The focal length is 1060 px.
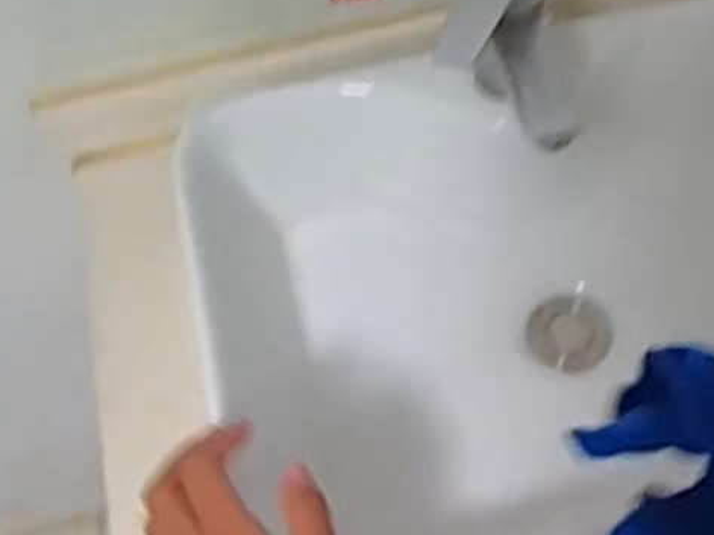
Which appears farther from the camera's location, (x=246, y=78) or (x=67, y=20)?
(x=246, y=78)

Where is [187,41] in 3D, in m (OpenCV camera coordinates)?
(-0.129, -0.174, 0.823)

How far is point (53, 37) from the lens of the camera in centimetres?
78.1

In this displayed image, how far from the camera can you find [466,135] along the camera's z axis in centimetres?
73.3

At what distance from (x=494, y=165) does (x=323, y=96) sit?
0.131m

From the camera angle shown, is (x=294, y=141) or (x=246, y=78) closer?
(x=294, y=141)

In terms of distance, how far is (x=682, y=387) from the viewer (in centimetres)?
50.2

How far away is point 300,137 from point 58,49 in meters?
0.211

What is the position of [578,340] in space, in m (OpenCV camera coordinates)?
(0.159, 0.052, 0.751)

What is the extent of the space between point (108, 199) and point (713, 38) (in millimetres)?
482

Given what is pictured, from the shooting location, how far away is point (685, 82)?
74.3 centimetres

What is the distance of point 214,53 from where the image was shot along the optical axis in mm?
840

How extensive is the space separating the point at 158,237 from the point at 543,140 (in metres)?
0.333

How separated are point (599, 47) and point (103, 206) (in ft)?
1.317

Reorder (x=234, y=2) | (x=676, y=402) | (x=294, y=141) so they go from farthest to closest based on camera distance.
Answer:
(x=234, y=2), (x=294, y=141), (x=676, y=402)

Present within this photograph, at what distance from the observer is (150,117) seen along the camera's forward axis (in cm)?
85.7

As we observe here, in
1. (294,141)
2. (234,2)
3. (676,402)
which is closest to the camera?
(676,402)

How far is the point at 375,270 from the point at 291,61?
0.728ft

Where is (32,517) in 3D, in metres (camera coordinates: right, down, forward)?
(-0.440, 0.340, 1.520)

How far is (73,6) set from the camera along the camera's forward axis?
763 mm

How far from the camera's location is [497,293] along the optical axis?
755 mm

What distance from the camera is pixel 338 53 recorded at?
87.2cm

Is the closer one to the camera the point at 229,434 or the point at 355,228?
the point at 229,434
